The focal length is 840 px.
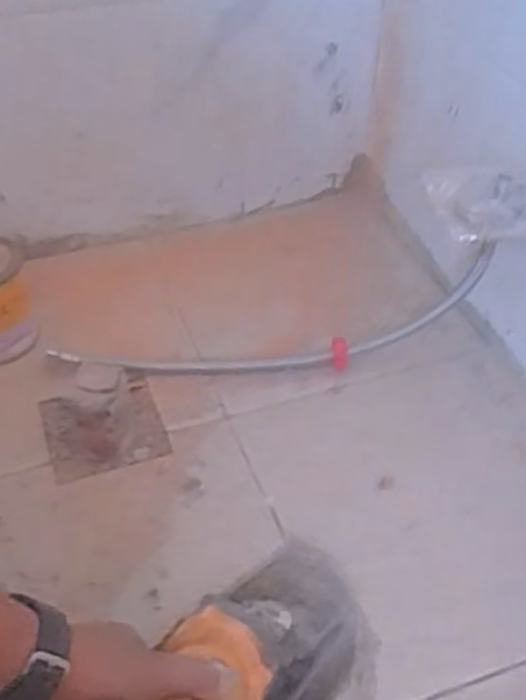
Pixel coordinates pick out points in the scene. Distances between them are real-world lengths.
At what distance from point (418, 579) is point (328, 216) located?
0.490 m

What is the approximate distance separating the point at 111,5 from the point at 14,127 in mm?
160

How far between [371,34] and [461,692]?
67.0 centimetres

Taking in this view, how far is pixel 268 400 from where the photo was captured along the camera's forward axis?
0.805m

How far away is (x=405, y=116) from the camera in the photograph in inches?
37.92

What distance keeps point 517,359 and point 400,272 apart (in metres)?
0.178

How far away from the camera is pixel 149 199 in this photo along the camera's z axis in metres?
0.975

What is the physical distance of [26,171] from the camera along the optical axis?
2.936 feet

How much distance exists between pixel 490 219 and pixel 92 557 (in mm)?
434

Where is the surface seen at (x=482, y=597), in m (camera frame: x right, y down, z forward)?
(0.170, 0.192, 0.662)

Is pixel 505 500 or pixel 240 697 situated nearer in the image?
pixel 240 697

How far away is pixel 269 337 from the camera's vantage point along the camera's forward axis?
33.64 inches

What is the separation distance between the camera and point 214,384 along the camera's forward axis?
2.680 ft

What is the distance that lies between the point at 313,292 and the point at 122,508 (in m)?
0.327

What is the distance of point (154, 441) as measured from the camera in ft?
2.526

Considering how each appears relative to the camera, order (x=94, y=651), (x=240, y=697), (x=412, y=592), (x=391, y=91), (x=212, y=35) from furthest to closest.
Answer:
(x=391, y=91), (x=212, y=35), (x=412, y=592), (x=240, y=697), (x=94, y=651)

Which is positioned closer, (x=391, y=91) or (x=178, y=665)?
(x=178, y=665)

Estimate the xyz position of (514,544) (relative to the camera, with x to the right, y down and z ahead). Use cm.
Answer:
(20.6, 15.9, 69.8)

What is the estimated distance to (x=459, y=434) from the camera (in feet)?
2.569

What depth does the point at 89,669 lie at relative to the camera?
486 millimetres

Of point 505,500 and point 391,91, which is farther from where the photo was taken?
point 391,91

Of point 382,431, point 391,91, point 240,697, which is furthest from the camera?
point 391,91

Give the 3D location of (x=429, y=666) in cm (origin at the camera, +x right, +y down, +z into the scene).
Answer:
(12.1, 23.0, 62.0)
